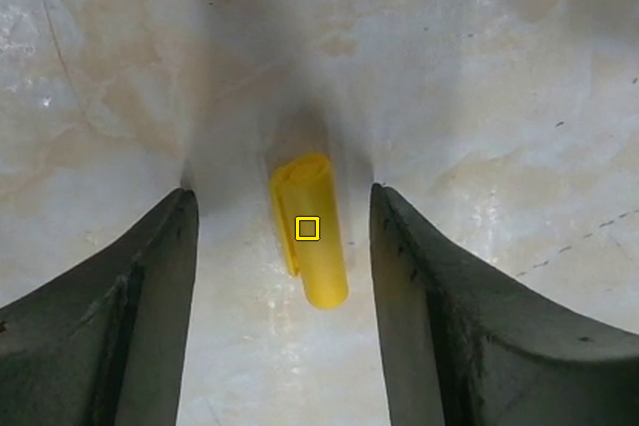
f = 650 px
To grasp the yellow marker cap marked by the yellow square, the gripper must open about 1.4 centimeters.
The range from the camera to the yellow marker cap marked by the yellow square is 14.9 centimeters.
